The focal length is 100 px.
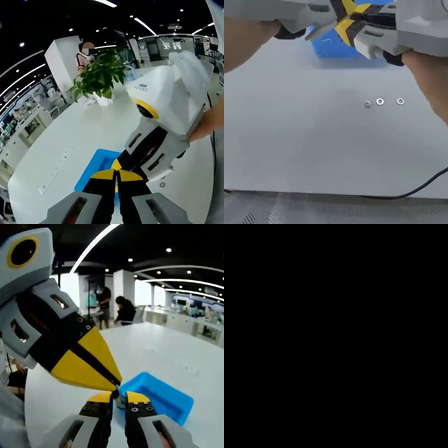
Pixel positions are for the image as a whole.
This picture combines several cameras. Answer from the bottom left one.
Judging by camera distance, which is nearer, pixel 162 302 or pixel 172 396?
pixel 172 396

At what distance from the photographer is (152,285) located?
13.007 ft

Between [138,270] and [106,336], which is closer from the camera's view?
[106,336]

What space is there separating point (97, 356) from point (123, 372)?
0.293 meters

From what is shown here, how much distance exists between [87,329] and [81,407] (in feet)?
0.777

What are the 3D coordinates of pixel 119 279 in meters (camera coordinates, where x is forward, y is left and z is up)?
(3.144, -0.244, 2.050)

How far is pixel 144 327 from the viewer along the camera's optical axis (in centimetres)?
89.5

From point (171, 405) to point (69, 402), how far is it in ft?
0.923

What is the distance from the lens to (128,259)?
2.435 metres

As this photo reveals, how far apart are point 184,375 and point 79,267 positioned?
3928 mm

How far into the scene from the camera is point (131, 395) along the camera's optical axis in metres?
0.085

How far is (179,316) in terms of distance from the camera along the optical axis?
6.357 ft

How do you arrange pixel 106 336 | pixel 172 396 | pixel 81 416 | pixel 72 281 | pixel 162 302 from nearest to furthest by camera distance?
pixel 81 416, pixel 172 396, pixel 106 336, pixel 72 281, pixel 162 302

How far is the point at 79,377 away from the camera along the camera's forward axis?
0.207ft

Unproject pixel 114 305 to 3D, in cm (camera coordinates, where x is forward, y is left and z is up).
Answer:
(362.5, -6.9, 113.9)

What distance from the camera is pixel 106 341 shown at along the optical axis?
0.603m

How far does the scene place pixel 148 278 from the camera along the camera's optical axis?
11.848 ft

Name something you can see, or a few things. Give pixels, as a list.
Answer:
- tweezers (118,397)
